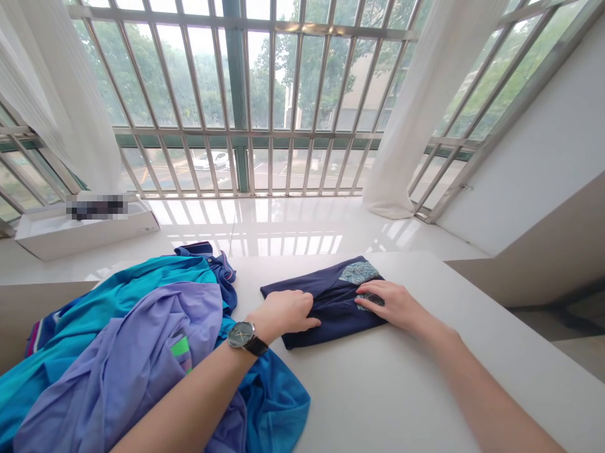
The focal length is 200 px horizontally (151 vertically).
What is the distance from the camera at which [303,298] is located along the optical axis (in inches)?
13.56

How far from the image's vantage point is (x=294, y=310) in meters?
0.307

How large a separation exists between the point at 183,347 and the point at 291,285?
250 millimetres

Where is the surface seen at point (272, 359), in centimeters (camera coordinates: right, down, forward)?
(-5.0, 28.4, 31.4)

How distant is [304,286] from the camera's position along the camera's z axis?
1.492ft

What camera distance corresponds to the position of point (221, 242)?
1.412 meters

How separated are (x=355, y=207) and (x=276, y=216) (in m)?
0.507

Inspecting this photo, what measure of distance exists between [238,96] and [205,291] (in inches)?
38.89

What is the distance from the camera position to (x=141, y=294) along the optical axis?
308 millimetres

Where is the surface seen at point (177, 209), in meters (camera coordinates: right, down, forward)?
(-0.771, -0.141, 1.106)

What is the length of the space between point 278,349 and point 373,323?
0.618ft

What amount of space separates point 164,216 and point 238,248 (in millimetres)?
595

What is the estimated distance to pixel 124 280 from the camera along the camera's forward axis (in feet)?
1.133

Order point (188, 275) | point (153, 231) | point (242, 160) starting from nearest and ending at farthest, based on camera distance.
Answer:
point (188, 275)
point (153, 231)
point (242, 160)

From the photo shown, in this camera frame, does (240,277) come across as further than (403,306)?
Yes

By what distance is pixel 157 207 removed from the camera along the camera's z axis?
106.5 cm

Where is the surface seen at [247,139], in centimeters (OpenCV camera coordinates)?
(-27.0, -55.6, 91.0)

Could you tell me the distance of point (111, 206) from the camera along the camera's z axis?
70.0 cm

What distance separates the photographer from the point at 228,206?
114.6 centimetres

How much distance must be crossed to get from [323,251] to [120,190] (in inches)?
56.15

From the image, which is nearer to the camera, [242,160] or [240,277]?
[242,160]

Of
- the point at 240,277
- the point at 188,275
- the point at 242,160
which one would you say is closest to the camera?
the point at 188,275
